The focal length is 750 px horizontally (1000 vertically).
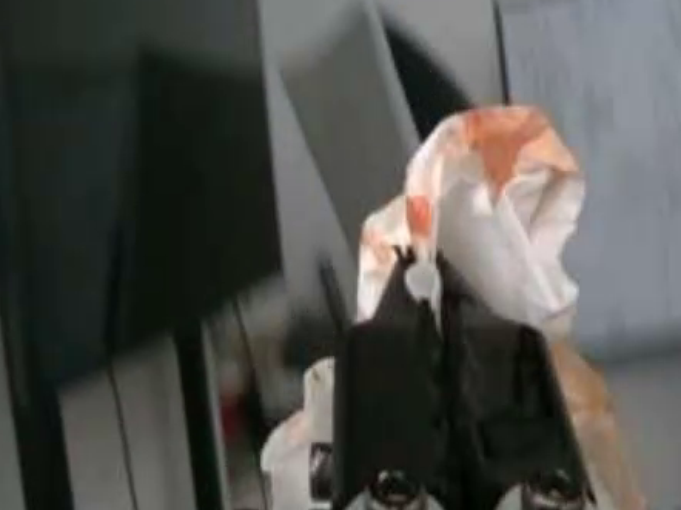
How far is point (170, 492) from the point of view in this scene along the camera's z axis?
4.348 feet

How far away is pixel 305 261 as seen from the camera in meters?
2.798

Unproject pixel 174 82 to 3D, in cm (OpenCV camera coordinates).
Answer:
(-22.6, -17.6, 104.9)

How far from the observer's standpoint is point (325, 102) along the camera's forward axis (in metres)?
1.754

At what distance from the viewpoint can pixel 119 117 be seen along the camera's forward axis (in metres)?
0.868

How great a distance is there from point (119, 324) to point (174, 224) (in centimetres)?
20.0

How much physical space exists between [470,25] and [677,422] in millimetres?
1279

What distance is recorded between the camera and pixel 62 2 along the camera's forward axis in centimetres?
75.9

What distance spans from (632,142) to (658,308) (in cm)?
41.4

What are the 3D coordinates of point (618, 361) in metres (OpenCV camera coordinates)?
(0.987, 0.284, 2.631)

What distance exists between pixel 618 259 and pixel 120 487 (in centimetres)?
180.5

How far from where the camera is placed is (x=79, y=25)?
0.789m

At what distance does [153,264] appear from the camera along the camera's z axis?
0.937m

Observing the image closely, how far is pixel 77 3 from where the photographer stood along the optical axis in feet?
2.579

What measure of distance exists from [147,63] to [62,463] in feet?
1.236

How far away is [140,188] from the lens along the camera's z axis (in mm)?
913

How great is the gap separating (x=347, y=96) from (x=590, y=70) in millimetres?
1114

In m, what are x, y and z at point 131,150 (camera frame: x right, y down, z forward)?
(-0.245, -0.091, 0.898)
